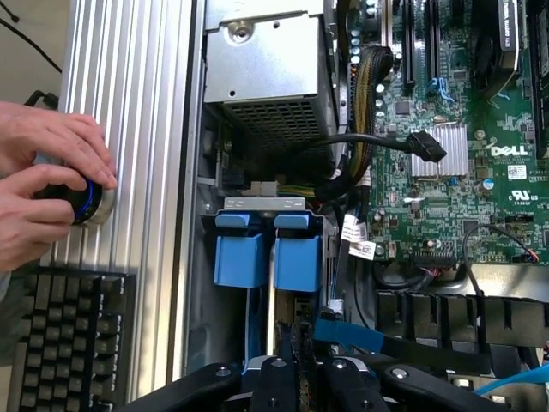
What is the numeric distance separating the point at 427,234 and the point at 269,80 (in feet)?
0.64

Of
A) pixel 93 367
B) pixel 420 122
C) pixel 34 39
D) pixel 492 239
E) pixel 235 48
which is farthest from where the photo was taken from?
pixel 34 39

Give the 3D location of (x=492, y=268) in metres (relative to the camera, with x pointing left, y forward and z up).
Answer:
(-0.186, 0.284, -0.049)

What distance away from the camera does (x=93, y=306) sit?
0.34m

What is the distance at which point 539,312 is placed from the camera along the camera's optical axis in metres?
0.20

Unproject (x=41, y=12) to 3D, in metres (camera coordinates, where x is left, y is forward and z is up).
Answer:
(1.138, 1.638, 0.968)

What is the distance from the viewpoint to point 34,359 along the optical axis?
1.142 ft

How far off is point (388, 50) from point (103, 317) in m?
0.35

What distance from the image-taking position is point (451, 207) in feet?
0.93

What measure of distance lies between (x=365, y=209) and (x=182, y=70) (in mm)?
278

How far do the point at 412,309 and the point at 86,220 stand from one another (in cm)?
34.0

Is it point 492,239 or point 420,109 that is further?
point 420,109

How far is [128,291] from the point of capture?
354mm

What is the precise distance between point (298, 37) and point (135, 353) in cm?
34.5

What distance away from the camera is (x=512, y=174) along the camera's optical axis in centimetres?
27.6

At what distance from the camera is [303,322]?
0.563 feet

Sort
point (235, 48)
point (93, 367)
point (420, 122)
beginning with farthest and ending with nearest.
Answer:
1. point (93, 367)
2. point (420, 122)
3. point (235, 48)

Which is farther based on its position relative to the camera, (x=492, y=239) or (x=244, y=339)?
(x=492, y=239)

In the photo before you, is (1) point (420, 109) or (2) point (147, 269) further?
(2) point (147, 269)

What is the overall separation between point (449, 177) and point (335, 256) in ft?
0.43

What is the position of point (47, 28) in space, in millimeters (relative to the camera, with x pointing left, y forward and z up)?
(1093, 1612, 875)

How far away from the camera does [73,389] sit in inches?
13.01

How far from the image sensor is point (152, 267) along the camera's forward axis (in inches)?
14.54
